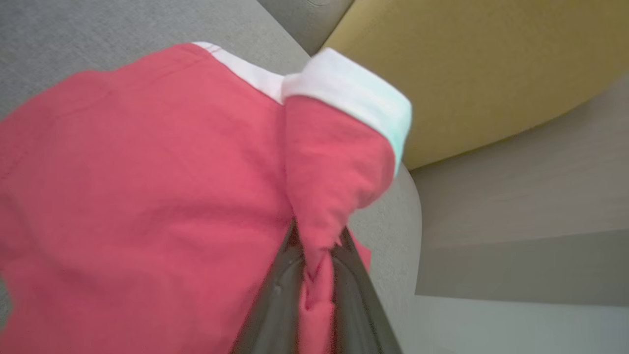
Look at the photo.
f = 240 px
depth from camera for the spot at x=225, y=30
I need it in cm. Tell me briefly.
The spot at x=225, y=30 is at a depth of 25.0 centimeters.
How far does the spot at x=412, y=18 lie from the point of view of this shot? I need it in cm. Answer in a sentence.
From where the picture was taken, the spot at x=412, y=18 is about 30.5 centimeters away.
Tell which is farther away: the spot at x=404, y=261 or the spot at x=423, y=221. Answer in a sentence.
Of the spot at x=404, y=261 and the spot at x=423, y=221, the one sitting further away is the spot at x=423, y=221.
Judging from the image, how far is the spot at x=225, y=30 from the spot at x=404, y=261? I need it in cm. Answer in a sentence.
Going straight from the spot at x=225, y=30 to the spot at x=404, y=261 covers 37.3 centimeters.
